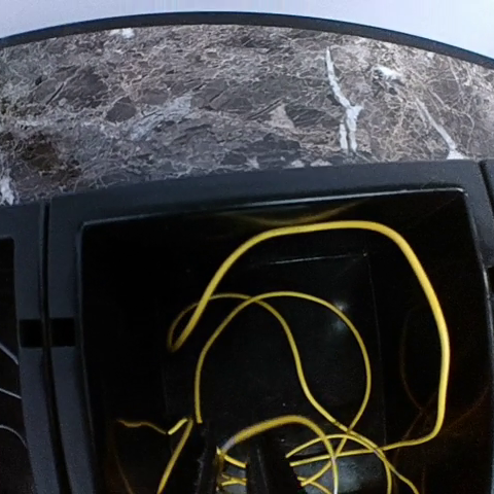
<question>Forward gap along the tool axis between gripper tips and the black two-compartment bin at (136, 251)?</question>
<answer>0.031m.</answer>
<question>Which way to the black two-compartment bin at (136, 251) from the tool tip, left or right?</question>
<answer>Looks like left.</answer>
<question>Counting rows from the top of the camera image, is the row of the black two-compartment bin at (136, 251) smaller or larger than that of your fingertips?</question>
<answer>The row number is smaller for the black two-compartment bin at (136, 251).</answer>
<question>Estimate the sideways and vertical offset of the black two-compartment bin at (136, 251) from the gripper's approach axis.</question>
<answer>Move 0.028m left and 0.044m up.</answer>
